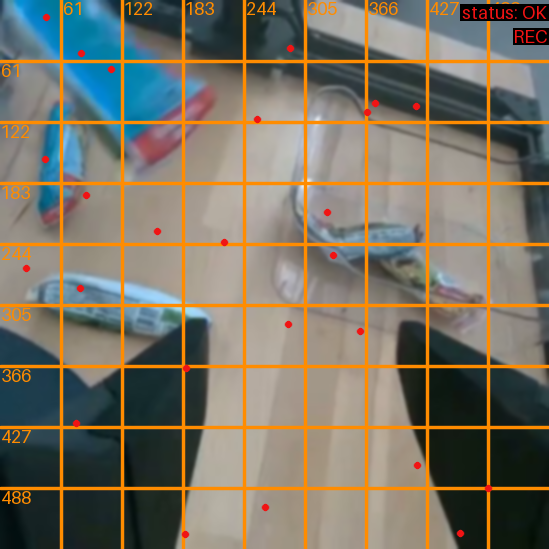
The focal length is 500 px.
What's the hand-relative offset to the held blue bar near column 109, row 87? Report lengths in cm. left: 5.9, up: 5.6 and forward: 7.9
